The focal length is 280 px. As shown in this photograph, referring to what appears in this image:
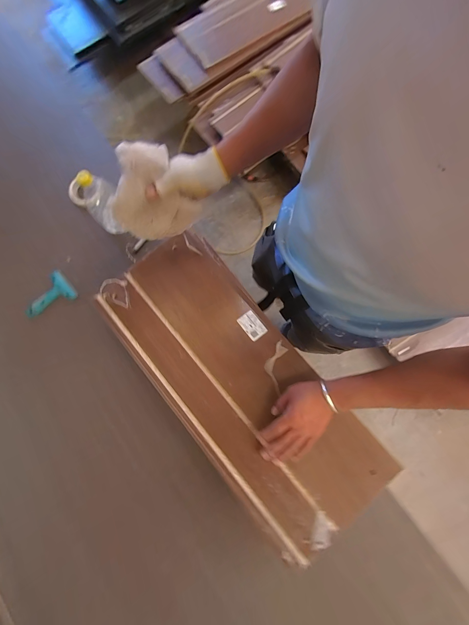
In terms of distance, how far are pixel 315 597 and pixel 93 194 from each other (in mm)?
1523

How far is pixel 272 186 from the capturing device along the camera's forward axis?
1479mm

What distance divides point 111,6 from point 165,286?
1.657 m

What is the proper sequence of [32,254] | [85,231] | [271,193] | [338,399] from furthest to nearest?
[271,193] → [85,231] → [32,254] → [338,399]

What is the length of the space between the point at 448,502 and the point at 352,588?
1.774ft

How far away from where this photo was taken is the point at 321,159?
30.7cm

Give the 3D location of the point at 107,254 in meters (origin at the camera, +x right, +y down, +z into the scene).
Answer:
(-0.378, -0.171, 0.831)

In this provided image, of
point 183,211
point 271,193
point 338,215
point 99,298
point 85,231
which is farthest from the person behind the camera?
point 271,193

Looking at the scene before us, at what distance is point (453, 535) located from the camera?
3.732ft

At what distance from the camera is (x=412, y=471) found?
3.866ft

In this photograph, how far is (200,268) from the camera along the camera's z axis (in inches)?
26.49

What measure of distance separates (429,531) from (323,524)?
1.033 meters

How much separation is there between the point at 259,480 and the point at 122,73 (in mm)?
2132

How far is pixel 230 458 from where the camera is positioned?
22.12 inches

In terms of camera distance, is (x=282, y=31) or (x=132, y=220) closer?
(x=132, y=220)

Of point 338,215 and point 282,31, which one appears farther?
point 282,31

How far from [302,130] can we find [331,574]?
4.812ft

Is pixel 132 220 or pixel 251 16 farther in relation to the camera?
pixel 251 16

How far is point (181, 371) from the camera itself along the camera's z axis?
61.4cm

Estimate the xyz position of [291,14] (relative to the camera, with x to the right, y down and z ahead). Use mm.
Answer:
(248, -1302, 1220)

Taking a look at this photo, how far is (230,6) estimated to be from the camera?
1.233 meters

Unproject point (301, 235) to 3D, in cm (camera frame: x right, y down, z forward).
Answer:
(10.0, -11.6, 41.9)

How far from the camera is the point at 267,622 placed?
100.2 cm
